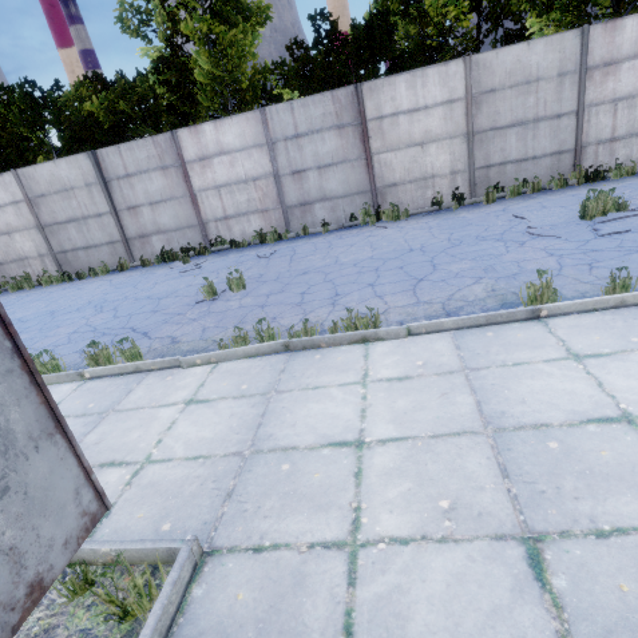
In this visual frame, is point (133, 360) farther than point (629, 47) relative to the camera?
No

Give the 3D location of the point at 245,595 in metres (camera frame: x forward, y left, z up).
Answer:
(2.33, 0.42, -1.60)

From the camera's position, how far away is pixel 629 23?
451 inches

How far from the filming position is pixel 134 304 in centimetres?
988

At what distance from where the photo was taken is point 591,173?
12.2 metres

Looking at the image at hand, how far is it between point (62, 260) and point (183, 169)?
231 inches

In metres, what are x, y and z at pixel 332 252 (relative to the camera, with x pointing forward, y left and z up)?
(10.75, -0.34, 1.59)

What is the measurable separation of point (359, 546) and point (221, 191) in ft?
44.2

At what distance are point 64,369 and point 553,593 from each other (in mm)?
6646

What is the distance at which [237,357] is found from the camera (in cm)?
560

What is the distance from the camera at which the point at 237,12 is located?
14830mm

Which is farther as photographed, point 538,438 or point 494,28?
point 494,28

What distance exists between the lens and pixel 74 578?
253cm

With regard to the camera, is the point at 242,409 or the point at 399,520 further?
the point at 242,409

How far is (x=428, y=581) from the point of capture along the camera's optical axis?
2185 millimetres

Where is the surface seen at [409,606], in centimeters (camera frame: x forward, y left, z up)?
(208, -47, -149)

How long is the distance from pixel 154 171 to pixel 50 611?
14114mm

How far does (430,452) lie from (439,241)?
7092 millimetres

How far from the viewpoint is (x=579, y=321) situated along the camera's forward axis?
15.2 feet

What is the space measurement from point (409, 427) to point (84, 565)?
2497mm

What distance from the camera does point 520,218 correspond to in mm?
9643

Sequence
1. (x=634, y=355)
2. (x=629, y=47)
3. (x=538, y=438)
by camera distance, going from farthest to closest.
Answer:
(x=629, y=47)
(x=634, y=355)
(x=538, y=438)

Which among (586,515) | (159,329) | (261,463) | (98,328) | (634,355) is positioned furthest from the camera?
(98,328)
